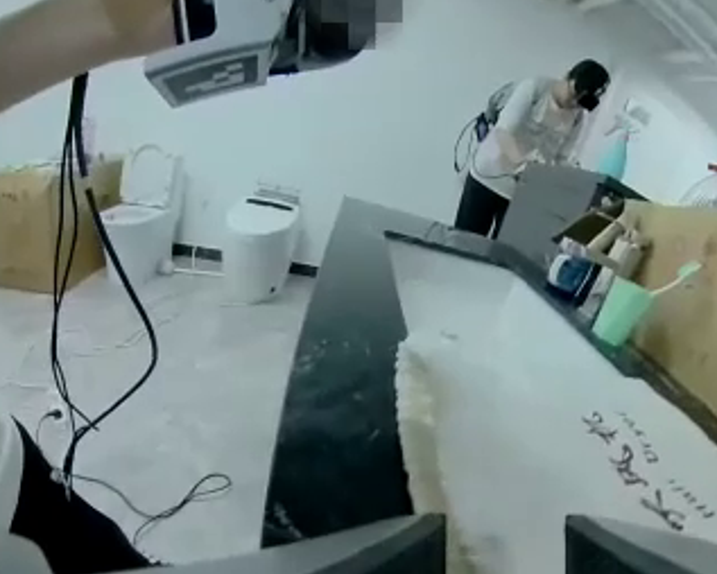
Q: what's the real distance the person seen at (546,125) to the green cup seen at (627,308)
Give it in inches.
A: 58.6 inches
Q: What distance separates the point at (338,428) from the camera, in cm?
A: 18.3 centimetres
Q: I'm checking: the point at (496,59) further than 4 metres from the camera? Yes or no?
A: No
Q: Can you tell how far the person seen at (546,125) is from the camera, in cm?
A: 148.4 centimetres
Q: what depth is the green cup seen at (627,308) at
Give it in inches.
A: 14.9 inches
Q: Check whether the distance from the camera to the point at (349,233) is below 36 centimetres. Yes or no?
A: No
